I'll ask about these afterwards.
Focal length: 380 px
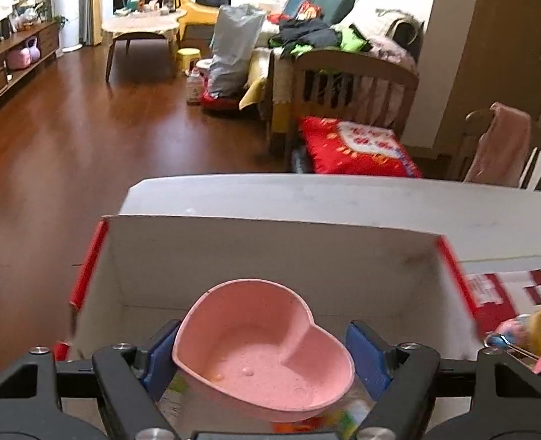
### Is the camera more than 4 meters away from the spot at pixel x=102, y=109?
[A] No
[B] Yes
A

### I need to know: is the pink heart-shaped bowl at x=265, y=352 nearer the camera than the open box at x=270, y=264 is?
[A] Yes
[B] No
A

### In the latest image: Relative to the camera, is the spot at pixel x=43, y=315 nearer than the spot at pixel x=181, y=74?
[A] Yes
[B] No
A

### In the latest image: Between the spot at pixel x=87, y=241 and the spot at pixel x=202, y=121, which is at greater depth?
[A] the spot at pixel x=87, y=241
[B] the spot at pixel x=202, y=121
B

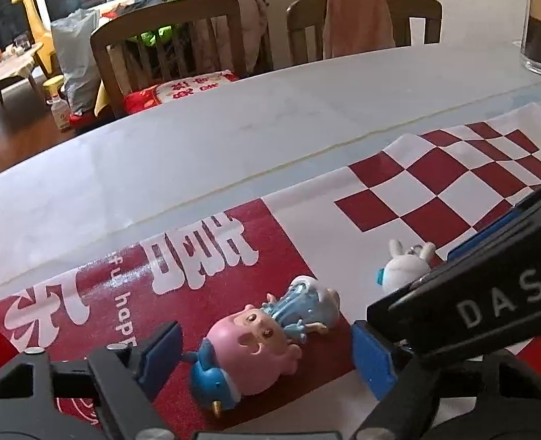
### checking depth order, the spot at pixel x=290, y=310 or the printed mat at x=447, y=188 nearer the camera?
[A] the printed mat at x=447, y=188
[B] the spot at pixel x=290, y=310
B

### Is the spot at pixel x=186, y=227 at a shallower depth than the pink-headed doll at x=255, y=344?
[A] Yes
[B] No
B

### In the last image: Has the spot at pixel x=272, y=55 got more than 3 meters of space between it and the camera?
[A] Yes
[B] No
B

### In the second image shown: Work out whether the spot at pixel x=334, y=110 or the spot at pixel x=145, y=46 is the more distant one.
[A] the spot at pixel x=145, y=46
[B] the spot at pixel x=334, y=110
A

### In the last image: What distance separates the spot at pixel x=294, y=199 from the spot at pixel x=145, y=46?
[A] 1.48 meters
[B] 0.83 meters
A

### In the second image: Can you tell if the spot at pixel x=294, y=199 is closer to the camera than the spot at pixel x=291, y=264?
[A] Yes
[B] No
B

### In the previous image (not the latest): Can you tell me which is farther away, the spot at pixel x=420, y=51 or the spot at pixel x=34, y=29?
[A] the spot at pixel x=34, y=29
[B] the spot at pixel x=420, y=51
A

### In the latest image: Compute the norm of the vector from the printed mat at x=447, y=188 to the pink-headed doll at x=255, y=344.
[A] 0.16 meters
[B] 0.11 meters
A

